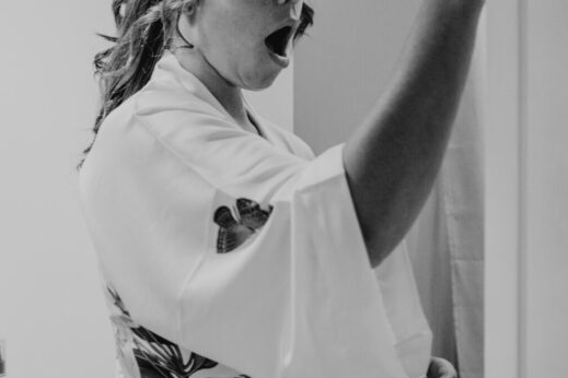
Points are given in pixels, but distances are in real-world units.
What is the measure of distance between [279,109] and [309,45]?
25 cm

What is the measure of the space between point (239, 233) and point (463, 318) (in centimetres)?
83

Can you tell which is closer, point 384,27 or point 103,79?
point 103,79

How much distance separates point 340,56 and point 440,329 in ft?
1.66

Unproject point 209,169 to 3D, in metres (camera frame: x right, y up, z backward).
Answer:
(-0.06, 0.02, -0.73)

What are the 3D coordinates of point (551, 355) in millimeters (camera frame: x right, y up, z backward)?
(161, -100, -556)

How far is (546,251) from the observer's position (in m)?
0.56

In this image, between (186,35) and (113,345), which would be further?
(113,345)

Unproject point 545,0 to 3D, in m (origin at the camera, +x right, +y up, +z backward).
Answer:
(0.16, 0.11, -0.54)

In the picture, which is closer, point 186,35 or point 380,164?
point 380,164

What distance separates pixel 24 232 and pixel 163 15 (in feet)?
2.50

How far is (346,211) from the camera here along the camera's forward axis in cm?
63

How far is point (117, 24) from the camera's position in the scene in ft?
4.00

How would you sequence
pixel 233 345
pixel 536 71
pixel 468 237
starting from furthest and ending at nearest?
pixel 468 237 > pixel 233 345 > pixel 536 71

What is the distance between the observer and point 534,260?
572 millimetres

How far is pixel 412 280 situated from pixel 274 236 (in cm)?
11

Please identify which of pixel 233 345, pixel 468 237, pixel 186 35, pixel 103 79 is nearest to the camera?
pixel 233 345

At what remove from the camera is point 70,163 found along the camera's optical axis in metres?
1.57

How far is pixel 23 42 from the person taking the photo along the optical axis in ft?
5.22

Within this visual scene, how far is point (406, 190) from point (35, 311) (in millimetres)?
1134

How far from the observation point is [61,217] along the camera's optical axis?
5.17ft

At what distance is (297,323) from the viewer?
2.16ft

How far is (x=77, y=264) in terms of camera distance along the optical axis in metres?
1.57
